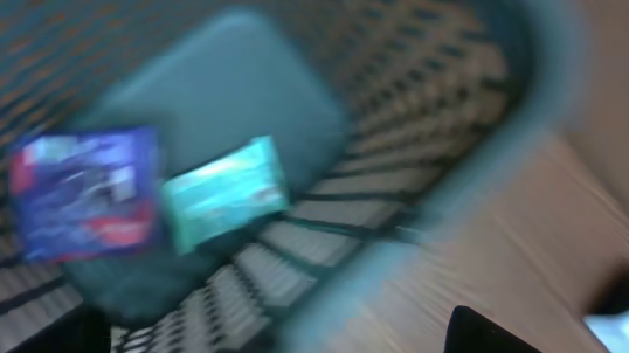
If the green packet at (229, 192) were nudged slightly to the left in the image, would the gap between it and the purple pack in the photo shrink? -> yes
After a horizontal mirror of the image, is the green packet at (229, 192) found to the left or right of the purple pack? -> left
